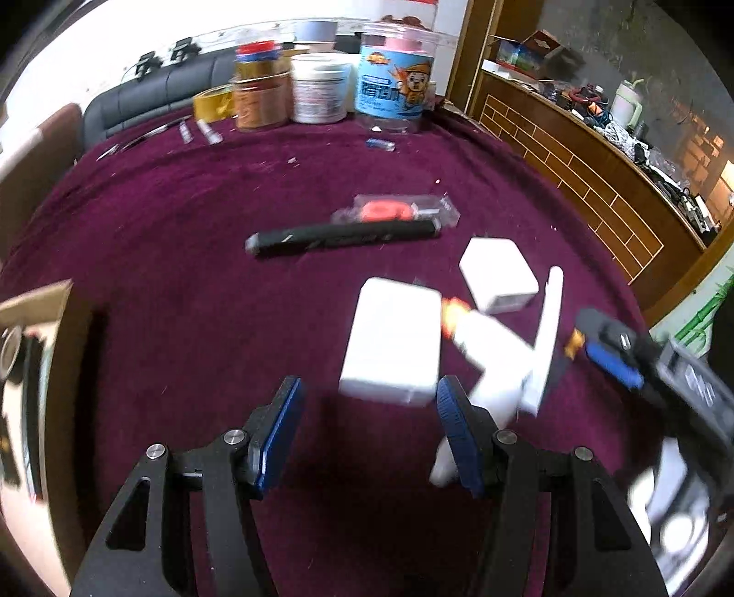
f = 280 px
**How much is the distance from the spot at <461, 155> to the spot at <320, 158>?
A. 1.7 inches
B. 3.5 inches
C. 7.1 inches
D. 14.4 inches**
C. 7.1 inches

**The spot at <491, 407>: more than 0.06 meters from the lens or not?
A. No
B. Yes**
B. Yes

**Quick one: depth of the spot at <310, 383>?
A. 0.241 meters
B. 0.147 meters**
B. 0.147 meters

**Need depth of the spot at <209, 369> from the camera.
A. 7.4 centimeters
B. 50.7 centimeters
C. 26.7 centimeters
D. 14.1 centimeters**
D. 14.1 centimeters

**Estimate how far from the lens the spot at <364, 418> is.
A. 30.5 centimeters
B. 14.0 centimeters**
B. 14.0 centimeters

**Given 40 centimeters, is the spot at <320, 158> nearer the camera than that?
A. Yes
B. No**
A. Yes

